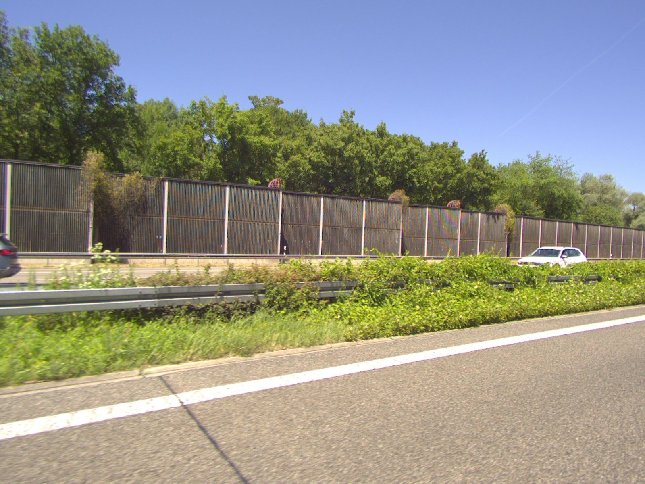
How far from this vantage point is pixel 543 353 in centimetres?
590

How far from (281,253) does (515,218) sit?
3295 cm

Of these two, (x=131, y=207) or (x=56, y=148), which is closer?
(x=131, y=207)

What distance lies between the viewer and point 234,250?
90.4 ft

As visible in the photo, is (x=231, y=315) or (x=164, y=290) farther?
(x=231, y=315)

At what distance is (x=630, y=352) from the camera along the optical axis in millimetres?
6141

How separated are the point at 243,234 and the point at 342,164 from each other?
37.0 feet

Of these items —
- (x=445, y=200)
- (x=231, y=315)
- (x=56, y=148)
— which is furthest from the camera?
(x=445, y=200)

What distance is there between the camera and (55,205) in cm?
2131

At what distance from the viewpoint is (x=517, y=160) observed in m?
53.3

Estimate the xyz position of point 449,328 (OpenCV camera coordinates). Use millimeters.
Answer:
(2407, 1582, 7699)

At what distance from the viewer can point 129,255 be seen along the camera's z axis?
2209 cm

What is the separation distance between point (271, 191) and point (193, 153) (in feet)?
20.0

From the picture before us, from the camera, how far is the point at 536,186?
53964mm

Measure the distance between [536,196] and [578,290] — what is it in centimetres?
4806

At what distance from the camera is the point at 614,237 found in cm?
6397

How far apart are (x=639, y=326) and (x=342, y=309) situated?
6019mm

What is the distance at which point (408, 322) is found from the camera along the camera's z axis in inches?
280

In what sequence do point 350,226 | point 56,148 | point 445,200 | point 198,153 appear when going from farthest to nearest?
point 445,200 > point 350,226 > point 198,153 > point 56,148

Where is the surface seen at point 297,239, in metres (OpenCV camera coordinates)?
(-2.00, -0.16, 31.55)

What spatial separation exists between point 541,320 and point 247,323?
20.4ft

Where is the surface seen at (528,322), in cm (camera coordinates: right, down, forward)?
(420, 158, 834)
